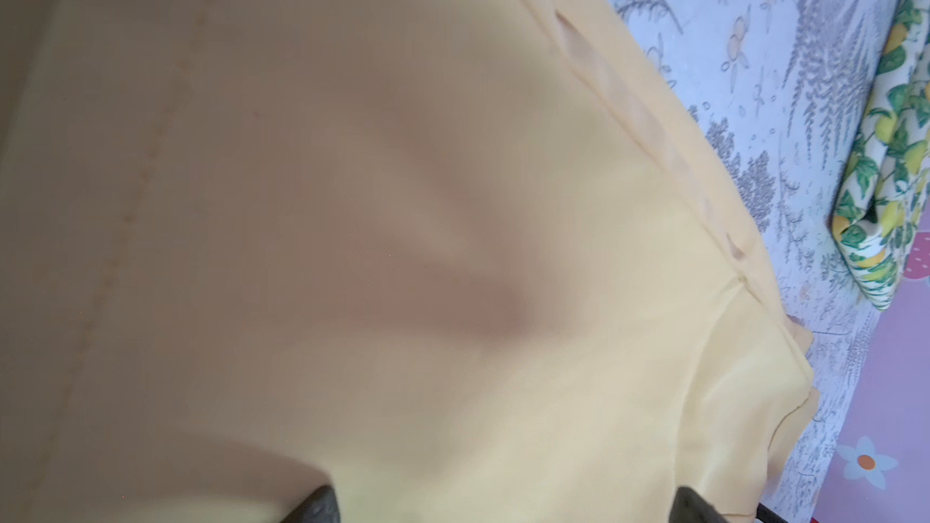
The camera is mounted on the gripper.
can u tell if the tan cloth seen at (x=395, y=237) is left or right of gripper left
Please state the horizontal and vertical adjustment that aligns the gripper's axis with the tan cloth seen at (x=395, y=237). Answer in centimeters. 2.8 centimeters to the left, 5.9 centimeters up
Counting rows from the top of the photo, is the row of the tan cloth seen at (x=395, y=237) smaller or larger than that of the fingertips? smaller
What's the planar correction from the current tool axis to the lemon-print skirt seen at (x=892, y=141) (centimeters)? 27.5 centimeters to the right, 6.1 centimeters up
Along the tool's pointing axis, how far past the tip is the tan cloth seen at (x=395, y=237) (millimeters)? 23 millimeters
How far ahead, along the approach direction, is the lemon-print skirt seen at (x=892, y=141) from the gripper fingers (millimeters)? 216 millimeters
